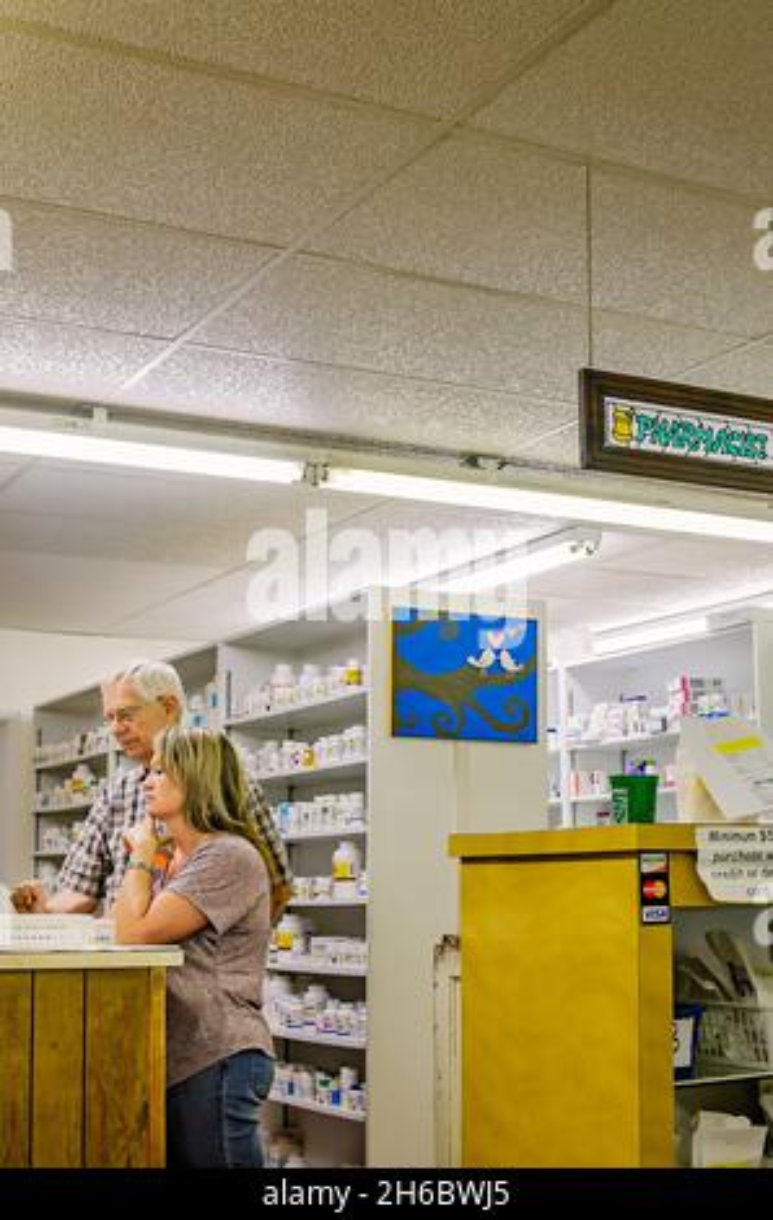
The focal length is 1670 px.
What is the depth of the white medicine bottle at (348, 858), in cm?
708.6
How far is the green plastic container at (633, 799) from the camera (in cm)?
395.7
